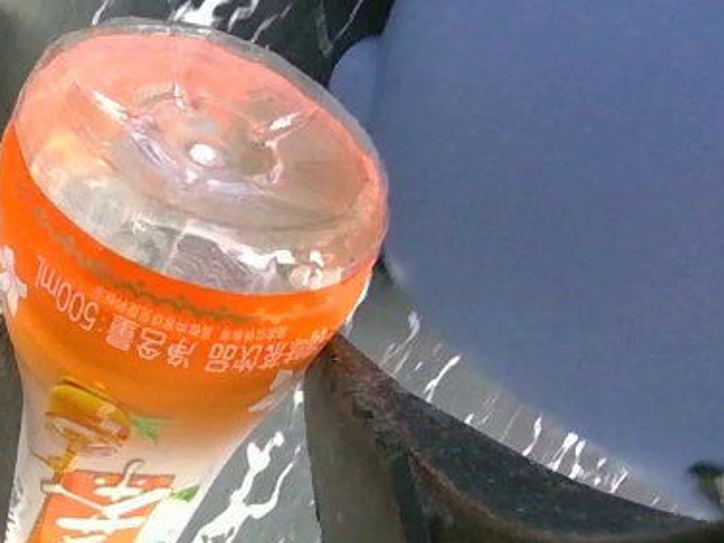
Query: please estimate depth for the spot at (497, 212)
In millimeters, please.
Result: 224
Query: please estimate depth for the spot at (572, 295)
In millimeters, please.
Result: 211
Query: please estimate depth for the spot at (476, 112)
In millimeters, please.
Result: 226
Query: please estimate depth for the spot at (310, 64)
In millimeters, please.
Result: 277
